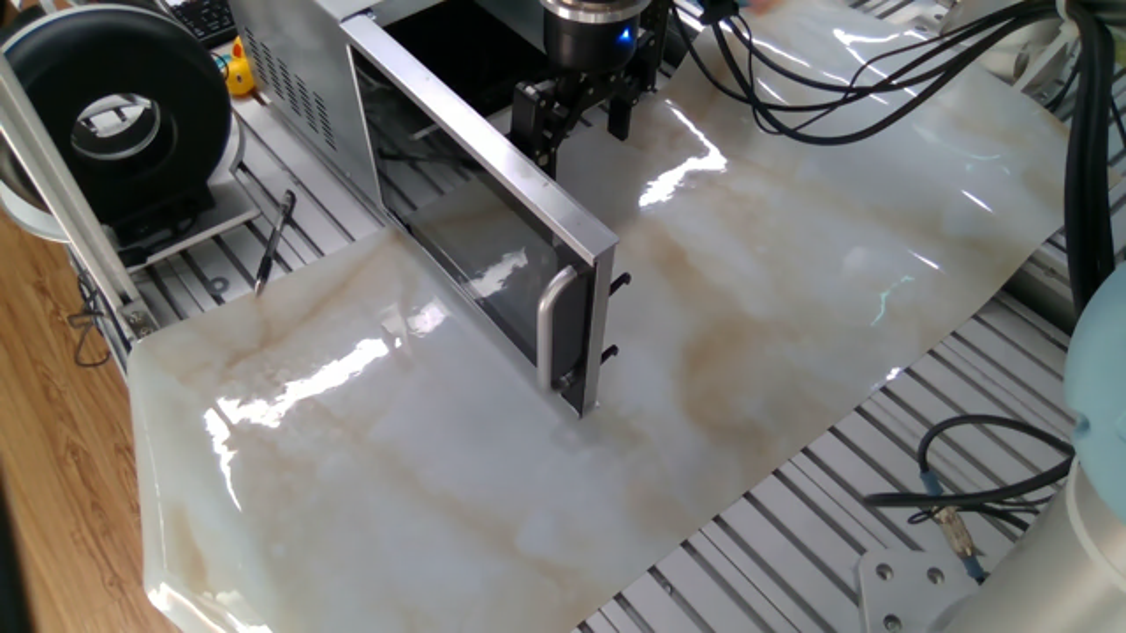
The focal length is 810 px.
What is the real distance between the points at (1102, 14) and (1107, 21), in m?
0.004
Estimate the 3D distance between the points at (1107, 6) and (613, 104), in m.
0.435
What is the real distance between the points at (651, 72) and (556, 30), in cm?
13.0
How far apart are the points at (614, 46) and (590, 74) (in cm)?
4.6
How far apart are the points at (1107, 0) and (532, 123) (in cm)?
39.4
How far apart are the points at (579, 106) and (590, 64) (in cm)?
4.7
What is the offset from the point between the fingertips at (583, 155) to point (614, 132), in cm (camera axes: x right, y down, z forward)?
3.0, -2.5, 1.6
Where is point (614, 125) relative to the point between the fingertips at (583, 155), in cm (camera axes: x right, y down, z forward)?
3.0, -3.0, 1.1
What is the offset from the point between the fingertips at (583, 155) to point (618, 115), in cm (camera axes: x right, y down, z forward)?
3.2, -3.7, -0.2
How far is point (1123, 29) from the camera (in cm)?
35.7
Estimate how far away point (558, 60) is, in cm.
63.4
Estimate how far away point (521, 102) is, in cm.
64.6
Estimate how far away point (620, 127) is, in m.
0.750
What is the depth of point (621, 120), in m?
0.743
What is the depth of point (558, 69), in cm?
63.9
